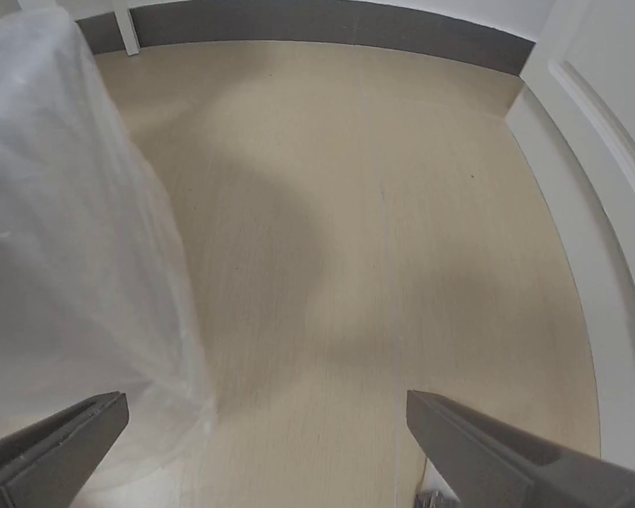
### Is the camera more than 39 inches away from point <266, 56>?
Nope.

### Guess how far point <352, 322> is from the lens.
In camera coordinates, point <352, 322> has a depth of 11.1 inches.

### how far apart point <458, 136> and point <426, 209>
Point <458, 136> and point <426, 209> are 7.1 inches apart.

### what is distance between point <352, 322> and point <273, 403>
The Euclidean distance from point <352, 322> to point <273, 403> measures 4.0 inches.

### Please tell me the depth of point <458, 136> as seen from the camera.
Point <458, 136> sits 17.5 inches from the camera.

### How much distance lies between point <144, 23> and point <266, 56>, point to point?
Taking depth into account, point <144, 23> and point <266, 56> are 11.3 inches apart.

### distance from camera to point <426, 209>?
Point <426, 209> lies at roughly 14.2 inches from the camera.

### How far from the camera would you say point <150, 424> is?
The distance from the camera to point <150, 424> is 8.3 inches.

